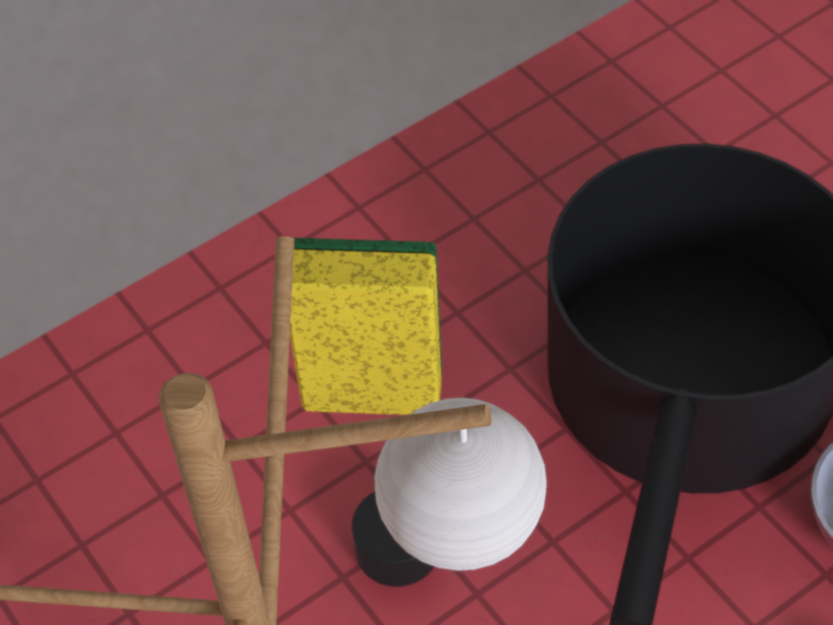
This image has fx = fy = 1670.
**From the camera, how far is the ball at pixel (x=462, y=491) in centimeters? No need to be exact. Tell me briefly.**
It's 52cm away.

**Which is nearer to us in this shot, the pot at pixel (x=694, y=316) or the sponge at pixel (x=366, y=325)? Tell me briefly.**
I'd say the sponge.

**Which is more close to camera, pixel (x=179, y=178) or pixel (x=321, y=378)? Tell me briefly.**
That's pixel (x=321, y=378).

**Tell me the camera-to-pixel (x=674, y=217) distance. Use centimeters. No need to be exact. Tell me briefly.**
About 115cm from the camera.

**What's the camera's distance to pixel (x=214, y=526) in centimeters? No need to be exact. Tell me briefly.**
Around 57cm.

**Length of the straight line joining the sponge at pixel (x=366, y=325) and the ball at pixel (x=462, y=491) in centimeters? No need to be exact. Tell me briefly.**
Straight line: 24cm.

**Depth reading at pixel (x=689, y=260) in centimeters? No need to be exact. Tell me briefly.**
It's roughly 118cm from the lens.

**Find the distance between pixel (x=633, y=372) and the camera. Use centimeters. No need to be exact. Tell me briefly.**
Around 112cm.

